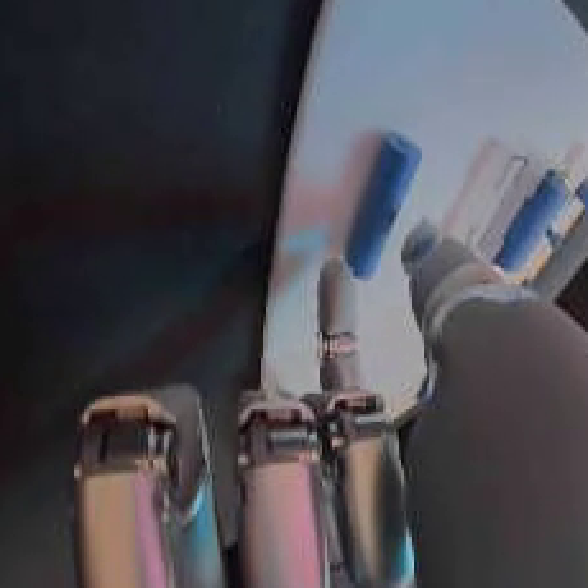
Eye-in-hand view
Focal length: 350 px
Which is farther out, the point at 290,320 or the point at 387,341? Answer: the point at 387,341
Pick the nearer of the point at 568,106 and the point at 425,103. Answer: the point at 425,103
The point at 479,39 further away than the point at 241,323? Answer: nope
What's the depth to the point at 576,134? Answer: approximately 6.8 inches
